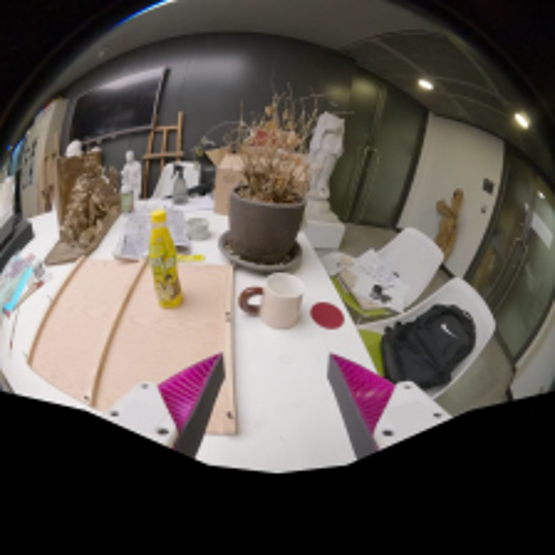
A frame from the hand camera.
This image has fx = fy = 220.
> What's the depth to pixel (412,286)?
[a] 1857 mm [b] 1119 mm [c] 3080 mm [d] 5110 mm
[b] 1119 mm
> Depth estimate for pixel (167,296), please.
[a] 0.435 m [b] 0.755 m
[a] 0.435 m
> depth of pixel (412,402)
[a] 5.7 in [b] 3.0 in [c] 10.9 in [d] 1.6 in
[b] 3.0 in
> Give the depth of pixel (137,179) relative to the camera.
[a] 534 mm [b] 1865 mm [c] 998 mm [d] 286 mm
[b] 1865 mm
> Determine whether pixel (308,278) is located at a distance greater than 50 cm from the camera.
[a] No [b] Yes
[b] Yes
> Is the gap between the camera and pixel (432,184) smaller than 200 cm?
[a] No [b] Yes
[a] No
